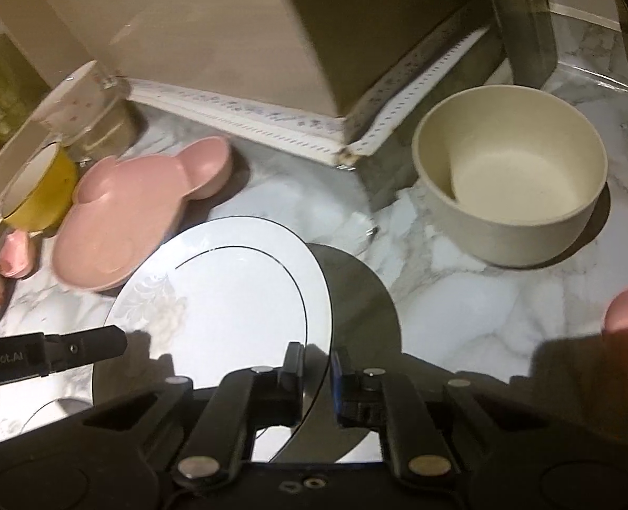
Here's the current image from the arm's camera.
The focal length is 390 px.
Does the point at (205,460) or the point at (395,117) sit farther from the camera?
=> the point at (395,117)
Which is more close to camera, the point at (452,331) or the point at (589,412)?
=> the point at (589,412)
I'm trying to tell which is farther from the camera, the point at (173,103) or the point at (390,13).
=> the point at (173,103)
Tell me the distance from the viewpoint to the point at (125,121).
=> about 47.2 centimeters
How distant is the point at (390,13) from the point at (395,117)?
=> about 6.9 centimeters
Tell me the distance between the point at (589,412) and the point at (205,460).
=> about 19.4 centimeters
